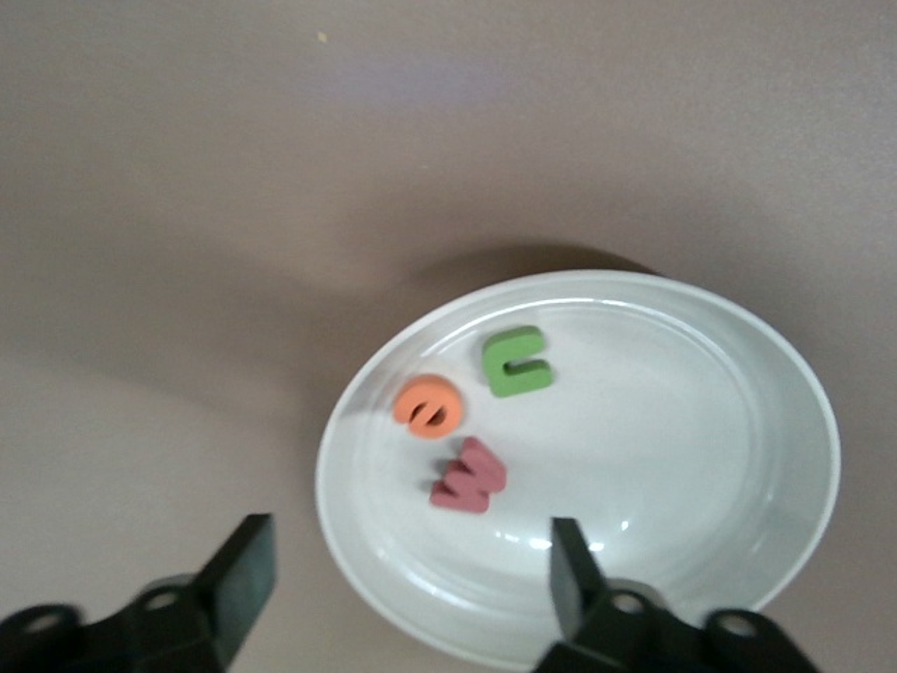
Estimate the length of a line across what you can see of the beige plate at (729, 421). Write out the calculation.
True size: about 19.1 cm
Opposite edges: (322, 527), (826, 395)
Apparent size = sqrt((826 - 322)^2 + (527 - 395)^2) = 521 px
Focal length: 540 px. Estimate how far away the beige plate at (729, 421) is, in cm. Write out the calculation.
Depth = focal length * true size / apparent size = 540 * 19.1 / 521 = 19.8 cm
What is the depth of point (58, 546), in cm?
27.3
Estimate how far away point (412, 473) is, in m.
0.23
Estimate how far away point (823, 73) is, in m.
0.16
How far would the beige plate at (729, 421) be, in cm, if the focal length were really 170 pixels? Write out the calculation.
Depth = focal length * true size / apparent size = 170 * 19.1 / 521 = 6.2 cm
